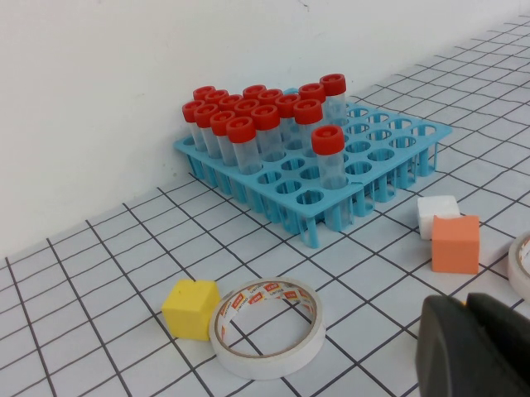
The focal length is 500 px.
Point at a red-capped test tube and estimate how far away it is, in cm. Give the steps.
Pixel: (334, 83)
Edge pixels: (332, 75), (338, 119)
Apparent size = sqrt((338 - 332)^2 + (119 - 75)^2) = 44 px
True size ≈ 5.0 cm
Distance from the camera = focal length * true size / apparent size = 500 * 5.0 / 44 = 56.8 cm
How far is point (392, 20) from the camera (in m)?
0.789
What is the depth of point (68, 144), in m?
0.569
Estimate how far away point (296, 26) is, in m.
0.687
